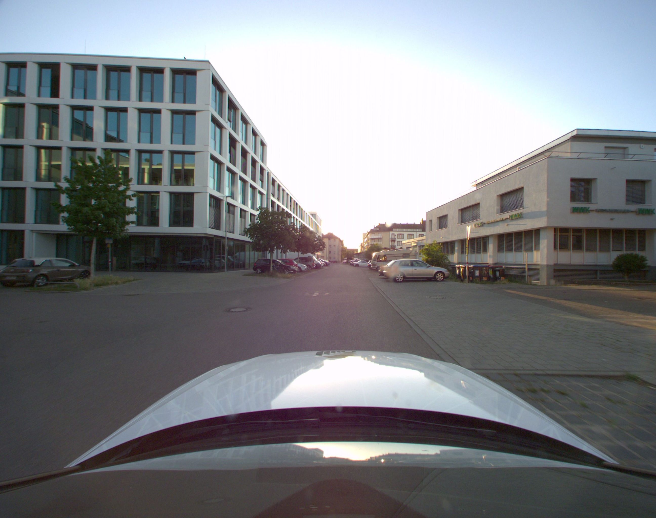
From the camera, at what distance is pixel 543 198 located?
56.9ft

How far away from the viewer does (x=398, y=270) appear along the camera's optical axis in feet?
49.8

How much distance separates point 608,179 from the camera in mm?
17164

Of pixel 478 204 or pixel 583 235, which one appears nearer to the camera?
pixel 583 235

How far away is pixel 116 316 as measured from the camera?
6.61 meters

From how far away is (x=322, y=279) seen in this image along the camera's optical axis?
58.3 ft

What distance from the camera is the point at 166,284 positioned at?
557 inches

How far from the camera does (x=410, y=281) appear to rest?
49.6ft

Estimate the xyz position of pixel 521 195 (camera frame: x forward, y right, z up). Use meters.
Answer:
(19.71, 15.16, 4.93)

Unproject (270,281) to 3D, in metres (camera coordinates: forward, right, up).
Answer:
(16.29, -4.09, -1.59)

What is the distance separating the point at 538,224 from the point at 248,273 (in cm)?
2355

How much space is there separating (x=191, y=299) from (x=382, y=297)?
7.30 m

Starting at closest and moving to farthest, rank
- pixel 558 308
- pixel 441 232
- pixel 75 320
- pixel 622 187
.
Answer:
pixel 75 320 → pixel 558 308 → pixel 622 187 → pixel 441 232

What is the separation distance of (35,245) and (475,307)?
3159cm

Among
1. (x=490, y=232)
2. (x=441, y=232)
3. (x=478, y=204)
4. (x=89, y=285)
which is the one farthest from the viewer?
(x=441, y=232)

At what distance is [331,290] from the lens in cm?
1160

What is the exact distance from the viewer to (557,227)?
17.9 metres

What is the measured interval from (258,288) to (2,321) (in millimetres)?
8012

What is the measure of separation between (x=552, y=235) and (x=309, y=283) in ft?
57.2

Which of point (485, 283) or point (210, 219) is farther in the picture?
point (210, 219)

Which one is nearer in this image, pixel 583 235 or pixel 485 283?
pixel 485 283

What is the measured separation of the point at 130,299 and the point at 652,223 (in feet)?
103

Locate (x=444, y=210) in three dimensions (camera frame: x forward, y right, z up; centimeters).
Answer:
(3135, 1435, 592)
